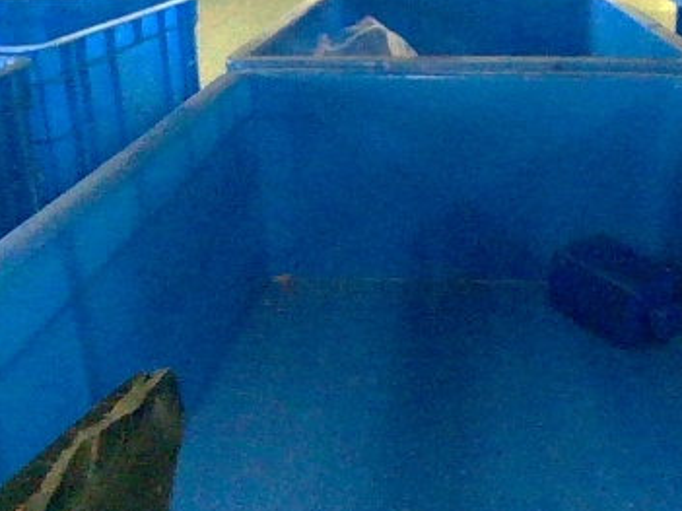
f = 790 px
the spot at column 659, row 407 depth from viewpoint	424 mm.
camera-to-big blue bin at pixel column 32, row 296 distance	283 mm.
distance between the big blue bin at pixel column 32, row 296 and the spot at column 585, row 508	260 mm.
farther one between the spot at column 585, row 508 and the spot at column 375, row 350	The spot at column 375, row 350.
camera range to the spot at column 372, row 379	476 mm.
larger camera distance the spot at column 653, row 193 or the spot at column 649, row 443	The spot at column 653, row 193.
